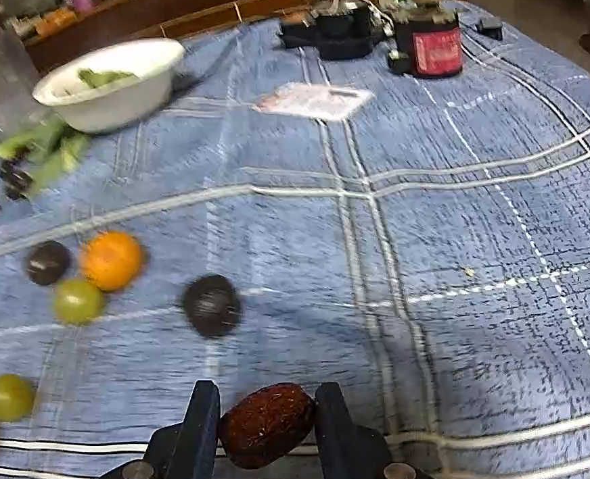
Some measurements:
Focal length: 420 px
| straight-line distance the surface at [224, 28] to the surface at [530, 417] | 107 centimeters. |
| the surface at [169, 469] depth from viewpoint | 7 centimeters. |
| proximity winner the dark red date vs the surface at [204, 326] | The dark red date. |
